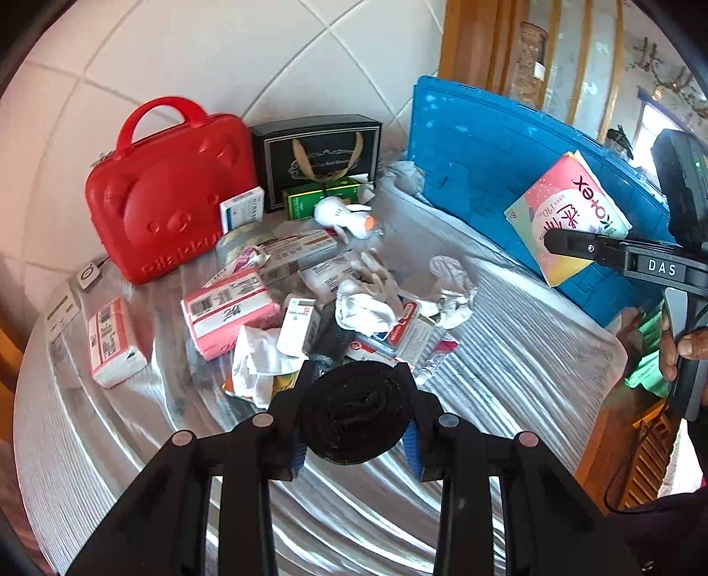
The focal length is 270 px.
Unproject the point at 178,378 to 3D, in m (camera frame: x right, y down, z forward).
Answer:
(-0.214, 0.097, 0.277)

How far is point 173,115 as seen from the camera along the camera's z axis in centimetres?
38.1

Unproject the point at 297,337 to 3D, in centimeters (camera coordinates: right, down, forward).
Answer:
(-5.6, 4.0, 27.6)

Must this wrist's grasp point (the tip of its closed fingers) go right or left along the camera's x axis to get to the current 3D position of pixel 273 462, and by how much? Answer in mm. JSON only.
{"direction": "left", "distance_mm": 22}

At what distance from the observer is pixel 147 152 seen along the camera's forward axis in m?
0.257

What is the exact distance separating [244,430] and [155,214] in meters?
0.380

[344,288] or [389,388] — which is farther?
[344,288]

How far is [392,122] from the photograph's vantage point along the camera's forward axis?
0.784m

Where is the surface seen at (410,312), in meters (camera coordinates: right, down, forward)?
(0.074, 0.017, 0.338)

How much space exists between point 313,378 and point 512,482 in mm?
79

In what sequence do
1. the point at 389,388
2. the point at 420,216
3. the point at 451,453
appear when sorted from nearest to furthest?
1. the point at 451,453
2. the point at 389,388
3. the point at 420,216

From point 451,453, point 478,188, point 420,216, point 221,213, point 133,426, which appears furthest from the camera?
point 420,216

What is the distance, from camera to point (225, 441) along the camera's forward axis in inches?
2.64

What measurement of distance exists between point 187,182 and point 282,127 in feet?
0.759

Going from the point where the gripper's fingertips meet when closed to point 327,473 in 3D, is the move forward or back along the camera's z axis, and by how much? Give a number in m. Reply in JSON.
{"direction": "forward", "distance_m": 0.101}

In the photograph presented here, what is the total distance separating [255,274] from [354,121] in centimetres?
39.4

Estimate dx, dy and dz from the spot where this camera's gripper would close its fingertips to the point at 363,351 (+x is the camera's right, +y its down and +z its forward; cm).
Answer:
(1.4, 2.6, 18.4)

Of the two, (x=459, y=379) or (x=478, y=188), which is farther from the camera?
(x=478, y=188)

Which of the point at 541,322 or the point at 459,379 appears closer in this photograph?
the point at 459,379

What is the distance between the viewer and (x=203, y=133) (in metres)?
0.298

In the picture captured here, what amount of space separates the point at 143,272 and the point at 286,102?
0.510 meters

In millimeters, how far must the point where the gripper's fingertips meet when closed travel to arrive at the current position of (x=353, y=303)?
176

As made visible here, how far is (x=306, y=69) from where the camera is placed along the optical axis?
495 millimetres

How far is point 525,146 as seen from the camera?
0.303 metres

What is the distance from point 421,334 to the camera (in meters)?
0.335

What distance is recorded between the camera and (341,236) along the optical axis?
47.3 cm

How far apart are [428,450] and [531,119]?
0.447m
